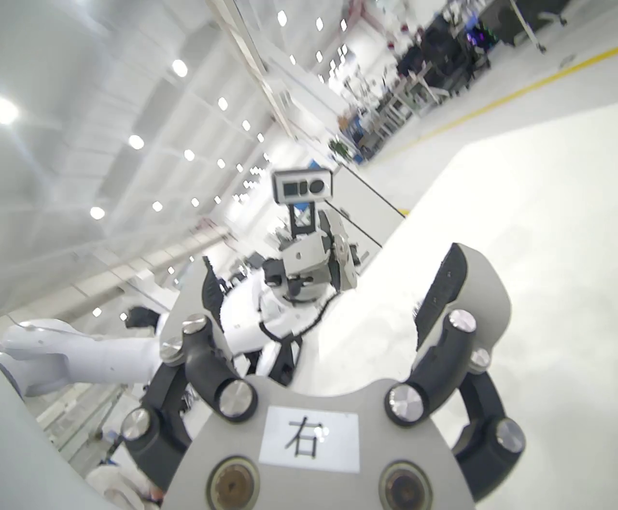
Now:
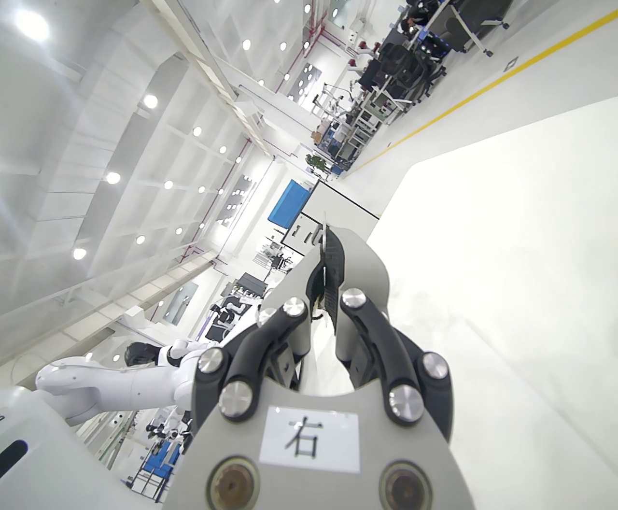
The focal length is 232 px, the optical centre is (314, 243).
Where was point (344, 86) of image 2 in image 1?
[378, 71]
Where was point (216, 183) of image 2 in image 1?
[236, 159]
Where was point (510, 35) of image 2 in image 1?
[567, 32]
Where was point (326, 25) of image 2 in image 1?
[367, 6]
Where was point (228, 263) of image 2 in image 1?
[239, 240]
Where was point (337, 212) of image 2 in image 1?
[358, 201]
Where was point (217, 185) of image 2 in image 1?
[237, 161]
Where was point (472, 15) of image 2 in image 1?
[529, 6]
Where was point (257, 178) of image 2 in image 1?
[276, 159]
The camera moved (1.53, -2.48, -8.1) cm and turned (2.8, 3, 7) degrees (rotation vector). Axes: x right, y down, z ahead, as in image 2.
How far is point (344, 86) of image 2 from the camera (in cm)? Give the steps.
Match in image 1: (378, 71)
Lens distortion: small
Corrected for the turn = (378, 71) rotated by (-2.8, -3, -7) degrees = (343, 84)
Shift in y = 84 - 86 = -2 px, too small to triangulate
Depth ≈ 601.7 cm
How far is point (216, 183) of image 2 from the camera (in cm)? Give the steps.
Match in image 1: (236, 159)
Lens distortion: small
Corrected for the turn = (236, 159) rotated by (-2.8, -3, -7) degrees = (214, 181)
Shift in x = 214 - 216 = -2 px, too small to triangulate
Depth ≈ 613.3 cm
